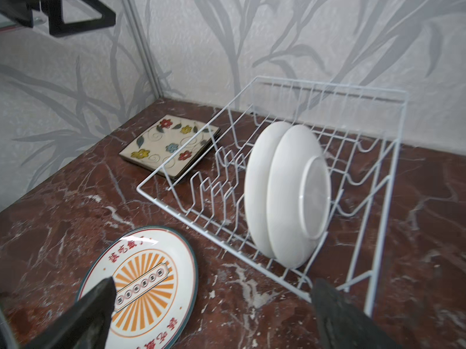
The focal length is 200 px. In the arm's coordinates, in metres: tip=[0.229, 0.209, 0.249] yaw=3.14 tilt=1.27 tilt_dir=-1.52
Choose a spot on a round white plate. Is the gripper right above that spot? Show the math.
Round white plate: pixel (257, 171)
Where the gripper would land: below the image
Gap right in the image ≈ 0.049 m
Gap up in the image ≈ 0.145 m
Image right, in the arm's axes = (cos(yaw), sin(yaw)) = (cos(3.14), sin(3.14)) = (-1.000, 0.002)
Image up, in the arm's axes = (-sin(yaw), cos(yaw)) = (-0.002, -1.000)
Move = gap right × image right + gap up × image up = 0.049 × (-1.000, 0.002) + 0.145 × (-0.002, -1.000) = (-0.049, -0.145) m
Goal = tip + move = (0.229, 0.209) + (-0.049, -0.145) = (0.180, 0.064) m
Distance to move = √((-0.049)² + (-0.145)²) = 0.153 m
Lined up (within 0.02 m)? 0.153 ≥ 0.02, so no
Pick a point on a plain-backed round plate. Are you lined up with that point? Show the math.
Plain-backed round plate: pixel (298, 196)
Where the gripper would land: below the image
Gap right in the image ≈ 0.095 m
Gap up in the image ≈ 0.124 m
Image right, in the arm's axes = (cos(yaw), sin(yaw)) = (cos(3.14), sin(3.14)) = (-1.000, 0.002)
Image up, in the arm's axes = (-sin(yaw), cos(yaw)) = (-0.002, -1.000)
Move = gap right × image right + gap up × image up = 0.095 × (-1.000, 0.002) + 0.124 × (-0.002, -1.000) = (-0.095, -0.124) m
Goal = tip + move = (0.229, 0.209) + (-0.095, -0.124) = (0.134, 0.085) m
Distance to move = √((-0.095)² + (-0.124)²) = 0.156 m
Lined up (within 0.02 m)? 0.156 ≥ 0.02, so no
